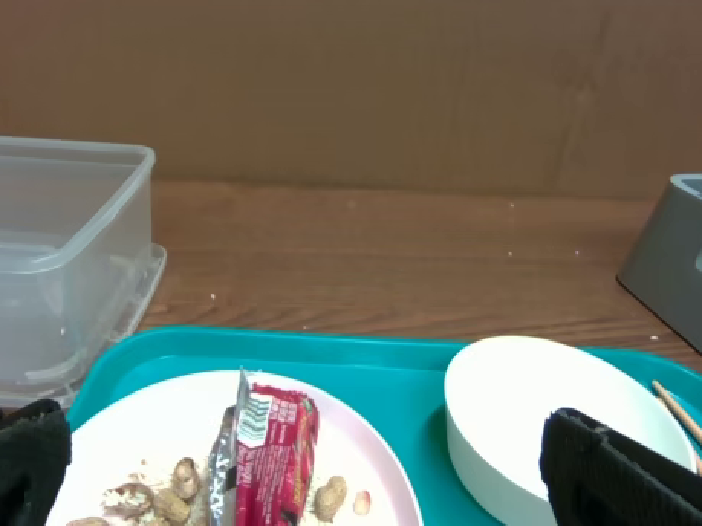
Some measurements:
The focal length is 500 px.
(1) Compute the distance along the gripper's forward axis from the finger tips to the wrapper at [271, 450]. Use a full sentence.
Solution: Looking down the gripper's axis, the fingertips are behind the wrapper at [271, 450] by 9.5 cm.
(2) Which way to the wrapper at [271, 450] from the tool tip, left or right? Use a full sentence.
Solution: The wrapper at [271, 450] lies to the gripper's left.
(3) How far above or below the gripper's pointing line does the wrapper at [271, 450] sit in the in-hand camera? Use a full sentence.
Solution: The vertical component of the wrapper at [271, 450]'s offset from the gripper axis, in the wrist image, is 11.1 cm down.
